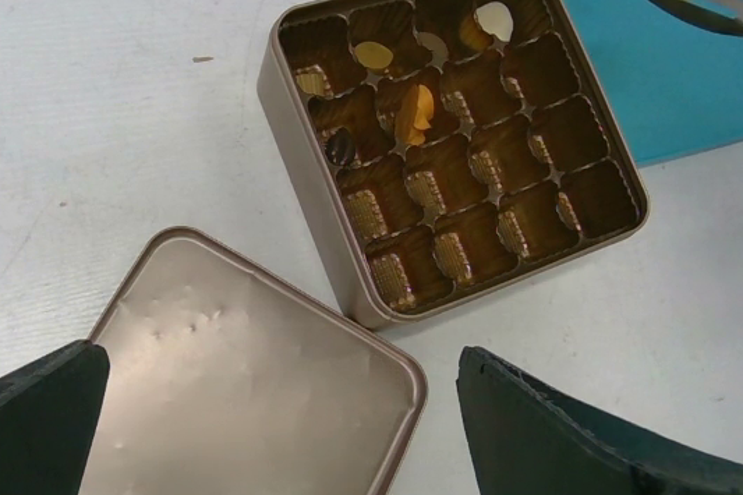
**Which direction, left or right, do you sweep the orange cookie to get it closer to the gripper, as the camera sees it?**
left

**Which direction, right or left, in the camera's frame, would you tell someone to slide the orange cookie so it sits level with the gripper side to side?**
left

